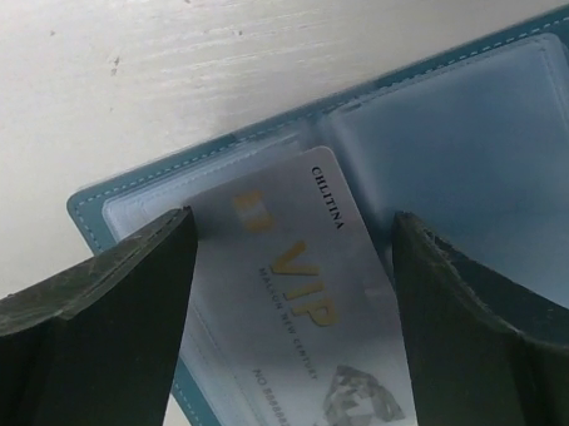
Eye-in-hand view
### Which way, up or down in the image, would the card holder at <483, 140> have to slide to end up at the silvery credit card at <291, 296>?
down

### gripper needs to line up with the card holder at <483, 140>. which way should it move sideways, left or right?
right

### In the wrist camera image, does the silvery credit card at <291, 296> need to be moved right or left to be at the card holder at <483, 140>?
right

